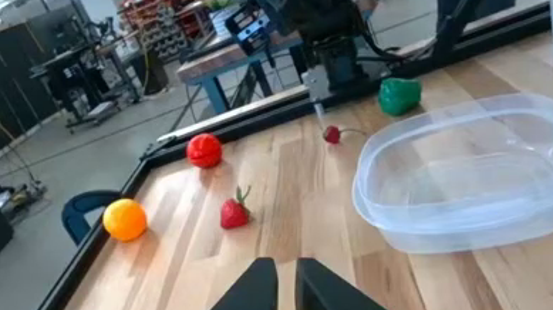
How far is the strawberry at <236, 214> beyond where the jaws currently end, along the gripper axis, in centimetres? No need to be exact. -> Estimated 36 cm.
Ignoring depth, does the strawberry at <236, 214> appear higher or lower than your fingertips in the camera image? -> In the camera image, the strawberry at <236, 214> appears higher than the fingertips.
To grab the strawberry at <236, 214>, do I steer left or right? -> That's left.
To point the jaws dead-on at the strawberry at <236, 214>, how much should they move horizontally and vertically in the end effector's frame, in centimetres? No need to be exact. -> The gripper should go 3 cm left and 13 cm down.
